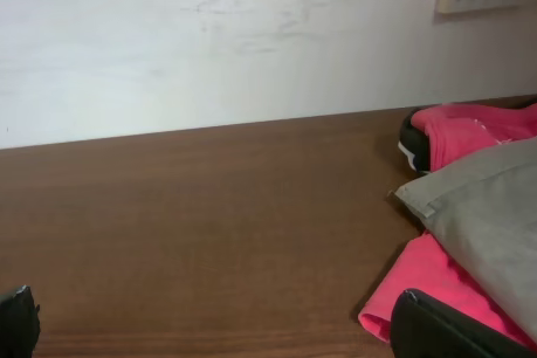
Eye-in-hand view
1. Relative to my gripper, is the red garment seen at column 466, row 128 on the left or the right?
Right.
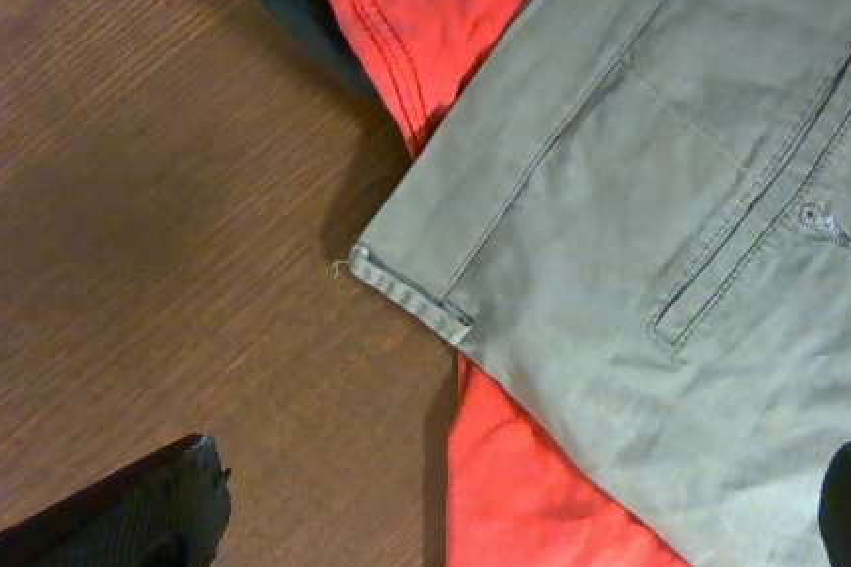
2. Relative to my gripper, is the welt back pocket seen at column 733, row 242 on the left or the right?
Right.
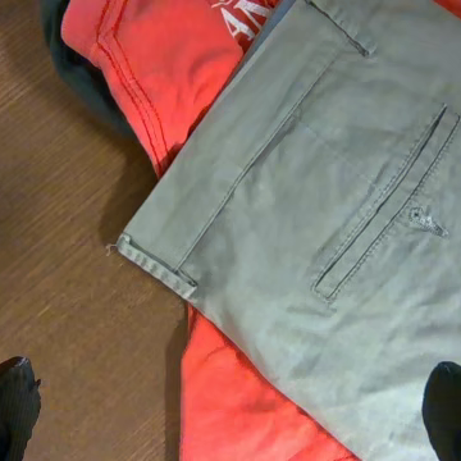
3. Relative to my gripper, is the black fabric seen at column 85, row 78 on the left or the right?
Left.
